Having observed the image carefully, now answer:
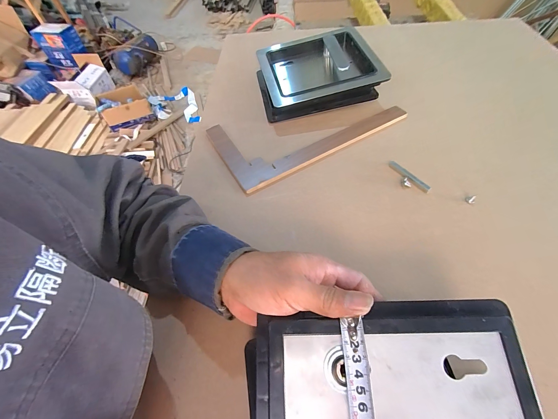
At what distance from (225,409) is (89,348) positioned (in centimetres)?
14.8

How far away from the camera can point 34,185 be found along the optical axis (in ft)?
0.669

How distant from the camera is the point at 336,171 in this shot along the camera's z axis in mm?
421

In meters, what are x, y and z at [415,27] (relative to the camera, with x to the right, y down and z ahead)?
(0.369, -0.491, 0.689)

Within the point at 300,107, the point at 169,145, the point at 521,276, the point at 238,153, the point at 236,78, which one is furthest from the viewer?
the point at 169,145

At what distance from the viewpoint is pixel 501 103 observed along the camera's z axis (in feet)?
1.703

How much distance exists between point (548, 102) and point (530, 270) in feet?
1.334

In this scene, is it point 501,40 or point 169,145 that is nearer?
point 501,40

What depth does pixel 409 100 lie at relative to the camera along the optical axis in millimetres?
523

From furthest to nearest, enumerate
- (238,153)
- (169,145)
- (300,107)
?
(169,145) > (300,107) > (238,153)

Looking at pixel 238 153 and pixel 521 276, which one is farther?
pixel 238 153

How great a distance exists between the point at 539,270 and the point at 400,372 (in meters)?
0.266

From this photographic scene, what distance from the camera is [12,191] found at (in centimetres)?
18.5

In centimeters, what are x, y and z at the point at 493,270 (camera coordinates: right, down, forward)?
(26.7, 7.6, 31.8)

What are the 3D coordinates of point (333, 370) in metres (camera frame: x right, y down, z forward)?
(0.042, 0.124, 0.196)

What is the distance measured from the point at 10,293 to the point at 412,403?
0.281 metres

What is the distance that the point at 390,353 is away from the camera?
202 mm

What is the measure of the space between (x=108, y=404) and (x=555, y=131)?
30.09 inches

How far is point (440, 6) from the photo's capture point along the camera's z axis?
1.163 meters

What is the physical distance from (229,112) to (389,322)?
18.65 inches

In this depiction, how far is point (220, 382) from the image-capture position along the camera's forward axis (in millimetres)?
265

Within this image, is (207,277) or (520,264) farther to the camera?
(520,264)

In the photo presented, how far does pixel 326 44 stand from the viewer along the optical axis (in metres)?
0.529
